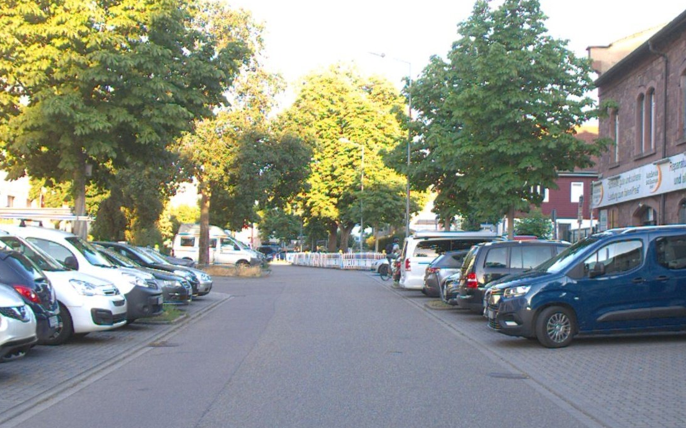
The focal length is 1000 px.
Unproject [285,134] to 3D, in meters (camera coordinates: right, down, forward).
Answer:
(-2.84, -3.71, 49.80)

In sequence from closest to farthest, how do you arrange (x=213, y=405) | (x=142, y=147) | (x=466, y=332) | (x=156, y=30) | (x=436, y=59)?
(x=213, y=405), (x=466, y=332), (x=156, y=30), (x=142, y=147), (x=436, y=59)

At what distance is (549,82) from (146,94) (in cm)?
1087

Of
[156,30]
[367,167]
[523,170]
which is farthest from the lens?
[367,167]

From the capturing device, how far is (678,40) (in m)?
30.6

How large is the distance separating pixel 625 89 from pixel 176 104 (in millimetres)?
20448

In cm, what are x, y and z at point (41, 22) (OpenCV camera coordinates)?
(-585, -354, 1993)

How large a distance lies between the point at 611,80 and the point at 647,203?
6790 millimetres

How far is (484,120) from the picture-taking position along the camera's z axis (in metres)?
25.5

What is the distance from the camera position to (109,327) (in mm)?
15680

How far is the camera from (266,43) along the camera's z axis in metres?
51.3

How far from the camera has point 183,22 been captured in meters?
21.2

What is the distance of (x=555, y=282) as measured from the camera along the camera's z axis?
15688 mm

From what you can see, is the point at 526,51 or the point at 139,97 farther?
the point at 526,51

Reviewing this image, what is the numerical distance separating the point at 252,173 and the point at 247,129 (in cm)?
264

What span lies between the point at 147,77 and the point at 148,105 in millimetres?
2085

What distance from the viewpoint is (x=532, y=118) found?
995 inches

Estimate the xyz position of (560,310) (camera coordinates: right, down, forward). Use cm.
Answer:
(346, 146, 1579)

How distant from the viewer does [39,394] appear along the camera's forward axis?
11029 mm

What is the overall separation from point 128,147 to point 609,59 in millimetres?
24580

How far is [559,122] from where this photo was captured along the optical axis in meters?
25.3

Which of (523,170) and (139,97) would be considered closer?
(139,97)

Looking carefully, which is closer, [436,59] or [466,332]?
[466,332]
